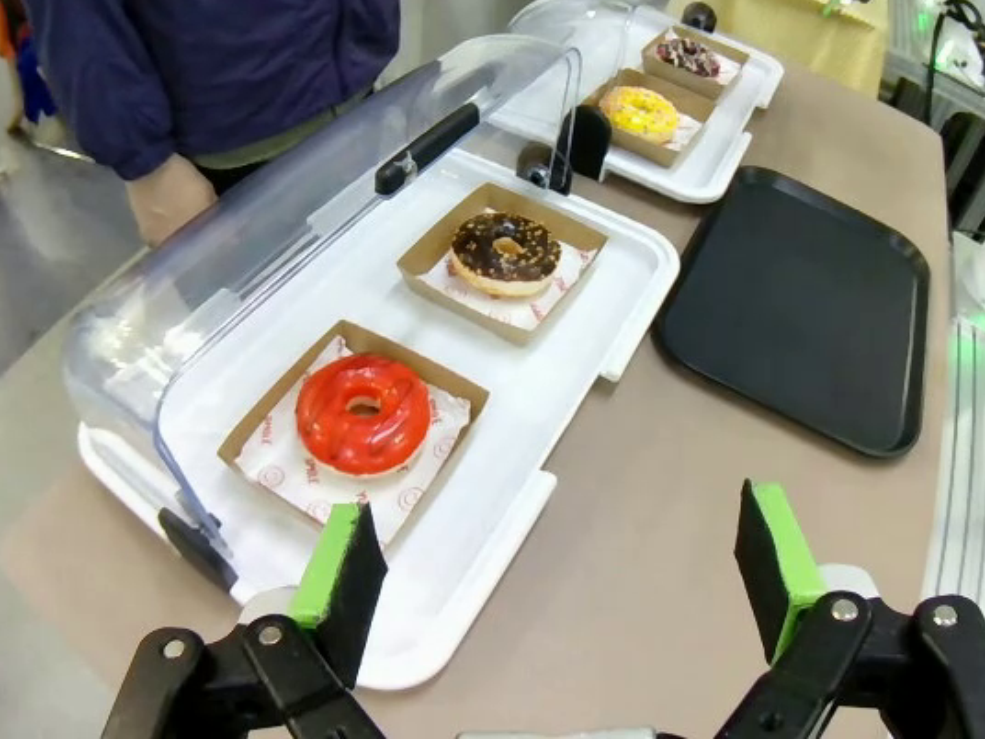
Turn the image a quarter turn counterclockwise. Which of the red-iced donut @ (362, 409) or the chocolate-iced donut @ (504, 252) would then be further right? The red-iced donut.
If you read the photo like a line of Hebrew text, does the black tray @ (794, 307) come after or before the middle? Before.
